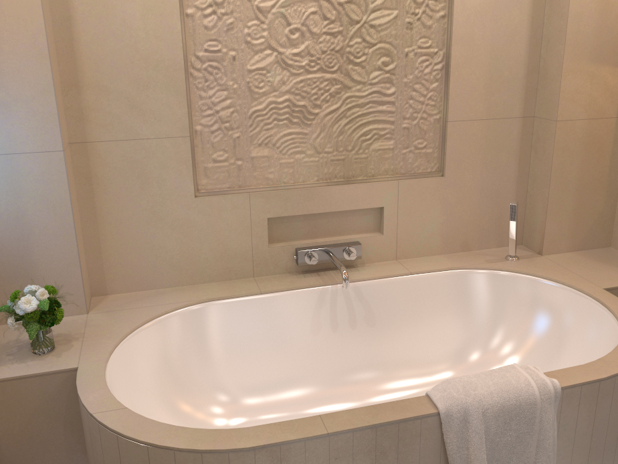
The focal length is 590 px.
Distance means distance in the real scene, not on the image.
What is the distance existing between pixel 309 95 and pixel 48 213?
105cm

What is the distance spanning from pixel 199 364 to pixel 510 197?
155 cm

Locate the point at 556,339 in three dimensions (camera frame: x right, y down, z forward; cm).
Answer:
(99, 43, 236)

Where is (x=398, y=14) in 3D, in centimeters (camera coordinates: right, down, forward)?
(36, -86, 233)

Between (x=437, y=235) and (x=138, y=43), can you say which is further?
(x=437, y=235)

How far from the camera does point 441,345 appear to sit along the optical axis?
2503 mm

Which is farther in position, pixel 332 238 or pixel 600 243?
pixel 600 243

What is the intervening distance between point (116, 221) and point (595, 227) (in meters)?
2.08

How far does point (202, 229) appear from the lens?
2.35 meters

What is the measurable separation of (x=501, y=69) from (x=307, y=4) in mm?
874

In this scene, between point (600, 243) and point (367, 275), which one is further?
point (600, 243)

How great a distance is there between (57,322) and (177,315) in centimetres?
44

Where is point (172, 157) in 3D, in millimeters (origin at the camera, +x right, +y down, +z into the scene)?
(-512, -282, 2237)

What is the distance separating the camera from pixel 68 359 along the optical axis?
6.15 feet

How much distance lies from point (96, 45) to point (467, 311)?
1785 mm

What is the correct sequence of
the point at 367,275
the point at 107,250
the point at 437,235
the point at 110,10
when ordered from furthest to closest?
the point at 437,235, the point at 367,275, the point at 107,250, the point at 110,10

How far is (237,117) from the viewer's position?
89.9 inches

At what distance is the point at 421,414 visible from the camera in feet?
5.13

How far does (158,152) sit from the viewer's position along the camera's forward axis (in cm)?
222

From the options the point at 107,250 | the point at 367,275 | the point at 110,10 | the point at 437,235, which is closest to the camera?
the point at 110,10

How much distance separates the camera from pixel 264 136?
2.33 m

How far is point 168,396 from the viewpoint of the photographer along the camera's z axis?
2131mm

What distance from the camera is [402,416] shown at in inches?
61.5
